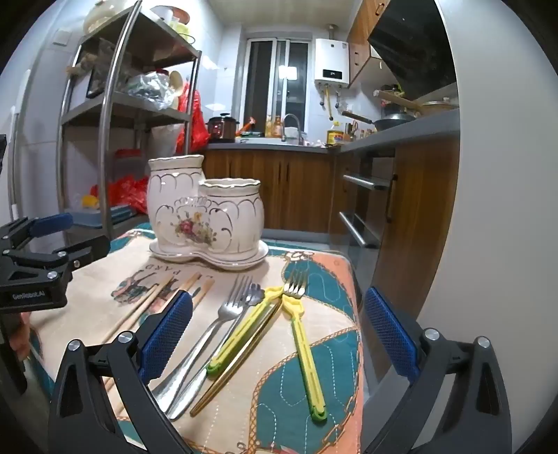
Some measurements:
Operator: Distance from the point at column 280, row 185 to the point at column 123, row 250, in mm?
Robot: ~1465 mm
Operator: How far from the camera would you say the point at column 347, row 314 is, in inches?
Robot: Around 8.3 in.
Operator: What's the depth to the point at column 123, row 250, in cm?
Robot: It's 30.5 cm away.
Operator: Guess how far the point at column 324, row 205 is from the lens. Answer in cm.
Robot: I'd say 170.5 cm.
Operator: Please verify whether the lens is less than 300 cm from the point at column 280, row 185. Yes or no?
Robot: Yes.
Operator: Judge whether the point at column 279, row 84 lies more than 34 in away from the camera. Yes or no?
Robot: Yes.
